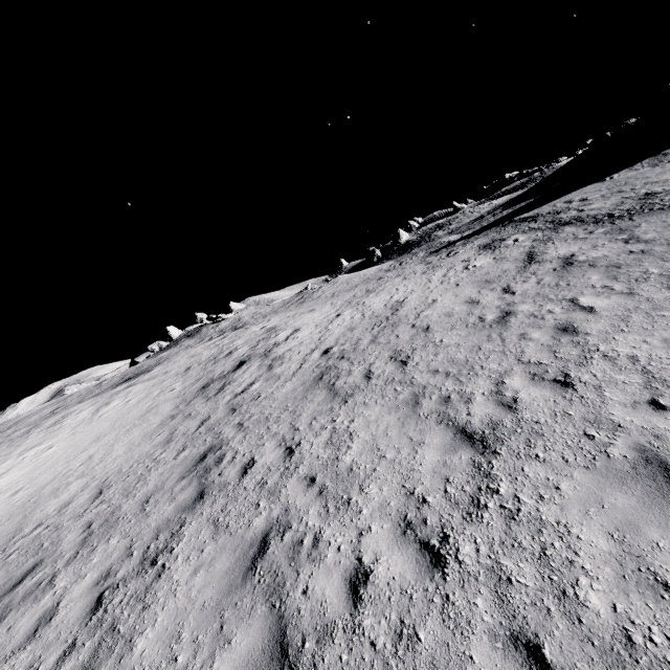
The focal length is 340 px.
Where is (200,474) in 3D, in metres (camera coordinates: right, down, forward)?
(-3.33, 3.46, 8.30)

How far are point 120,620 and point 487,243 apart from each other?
22.6m

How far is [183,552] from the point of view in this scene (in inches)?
241

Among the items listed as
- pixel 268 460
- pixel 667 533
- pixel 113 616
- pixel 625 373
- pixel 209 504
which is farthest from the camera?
pixel 268 460

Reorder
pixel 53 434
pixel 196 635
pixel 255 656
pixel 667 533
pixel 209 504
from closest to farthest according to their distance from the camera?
pixel 667 533 → pixel 255 656 → pixel 196 635 → pixel 209 504 → pixel 53 434

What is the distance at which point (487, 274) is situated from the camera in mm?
14383

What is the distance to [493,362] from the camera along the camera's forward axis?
312 inches

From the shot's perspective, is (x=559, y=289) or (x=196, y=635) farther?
(x=559, y=289)

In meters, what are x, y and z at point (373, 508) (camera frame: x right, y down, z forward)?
(0.62, 2.80, 5.41)

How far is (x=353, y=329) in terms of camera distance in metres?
14.8

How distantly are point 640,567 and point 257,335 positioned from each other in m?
21.3

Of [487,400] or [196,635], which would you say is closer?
[196,635]

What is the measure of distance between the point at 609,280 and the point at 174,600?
12455 mm

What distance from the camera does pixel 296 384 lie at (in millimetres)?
11344

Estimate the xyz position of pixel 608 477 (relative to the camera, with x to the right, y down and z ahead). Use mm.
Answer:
(3601, 1880, 4406)

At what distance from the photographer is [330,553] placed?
4965mm

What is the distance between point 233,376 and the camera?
1479 centimetres

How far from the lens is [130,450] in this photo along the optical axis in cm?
1112

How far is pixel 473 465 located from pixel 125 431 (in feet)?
41.0

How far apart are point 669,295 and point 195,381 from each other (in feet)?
55.7

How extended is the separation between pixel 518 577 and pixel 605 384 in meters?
3.92

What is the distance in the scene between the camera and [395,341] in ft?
37.7

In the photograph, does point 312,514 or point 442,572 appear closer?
point 442,572
